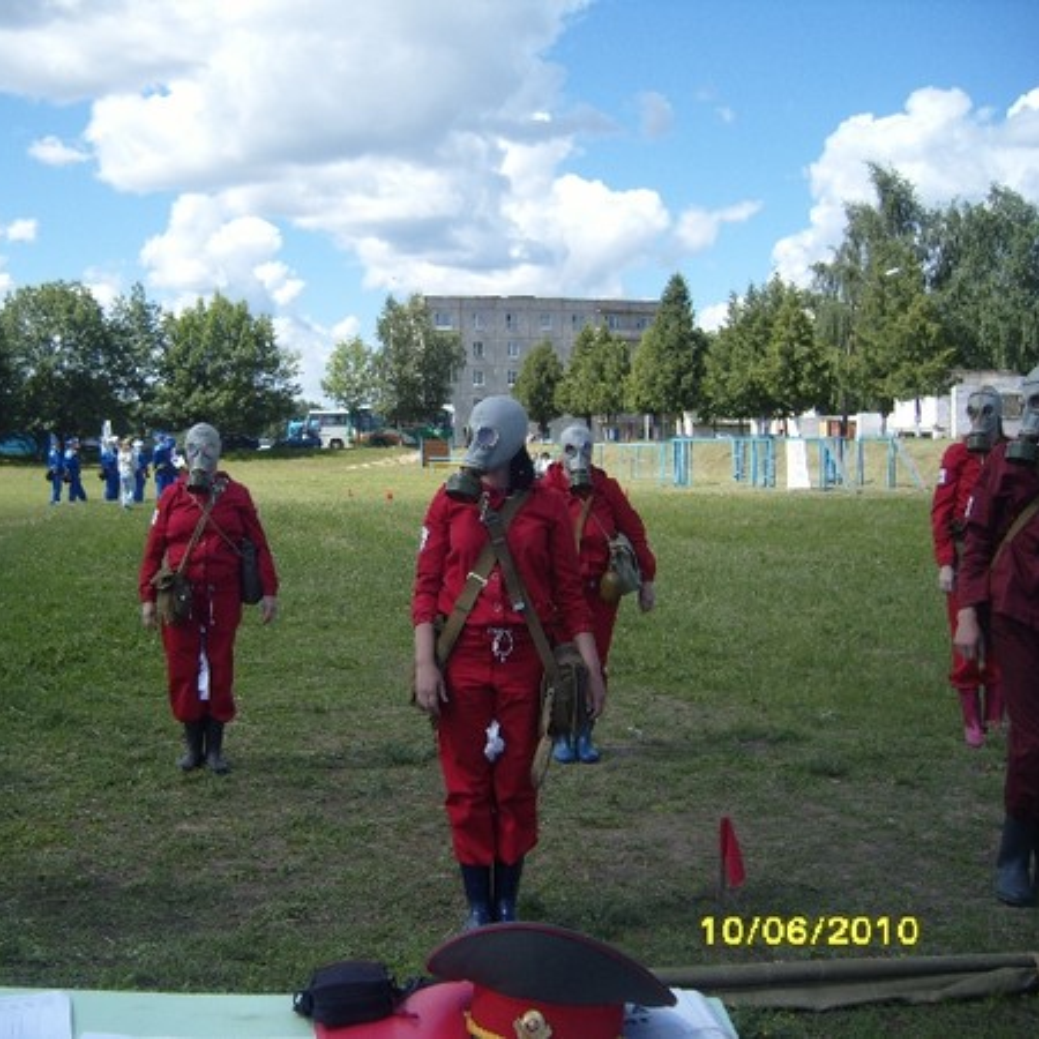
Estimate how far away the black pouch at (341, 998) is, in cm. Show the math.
Edges: (293, 1008), (400, 989)
Actual size: about 35.0 cm
Size in the image = sqrt((400 - 293)^2 + (1008 - 989)^2) = 109 px
Focal length: about 1310 px
Depth = focal length * actual size / size in the image = 1310 * 35.0 / 109 = 420.6 cm
